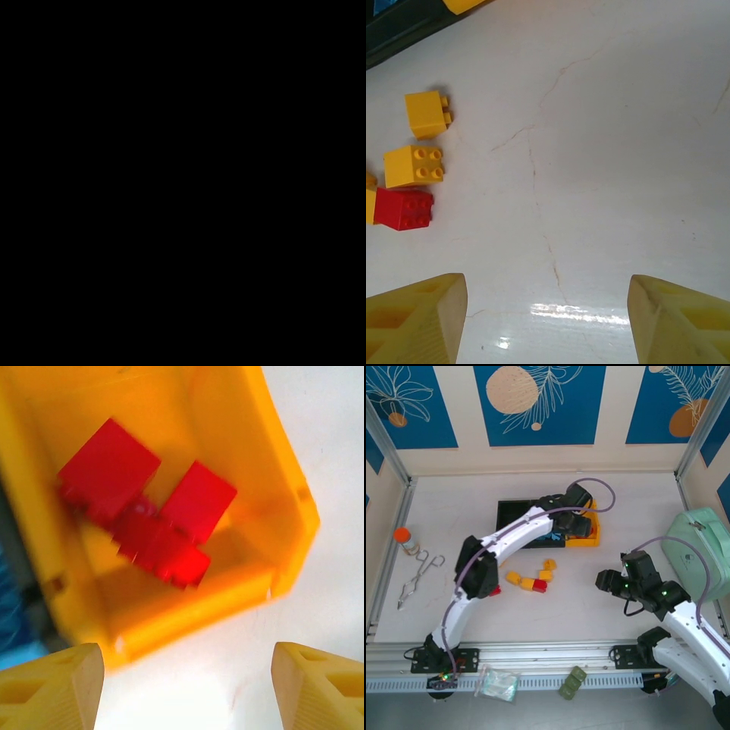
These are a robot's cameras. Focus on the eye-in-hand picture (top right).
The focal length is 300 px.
What's the physical length of the loose bricks seen at (414,165)? Give it in mm. Number only.
49

Quick one: is the loose bricks seen at (414,165) under 20 millimetres wide? Reply YES or NO.
NO

